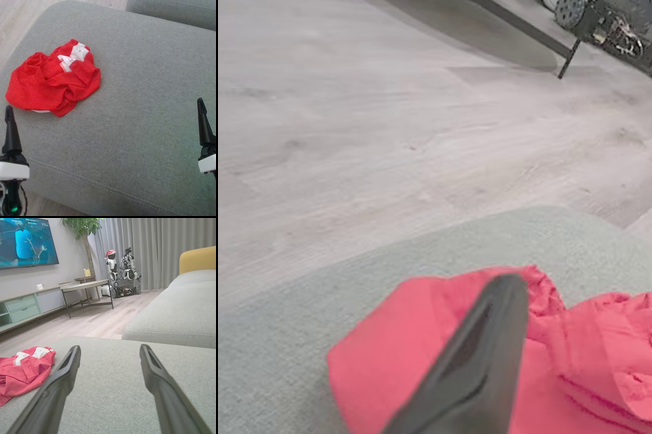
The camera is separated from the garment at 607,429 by 27 cm.
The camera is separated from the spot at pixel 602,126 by 208 cm.
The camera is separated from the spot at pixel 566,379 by 27 cm.
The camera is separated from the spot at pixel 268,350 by 33 cm.
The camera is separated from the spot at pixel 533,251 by 47 cm.
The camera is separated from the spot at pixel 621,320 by 32 cm.
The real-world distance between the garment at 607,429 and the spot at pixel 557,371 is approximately 3 cm.
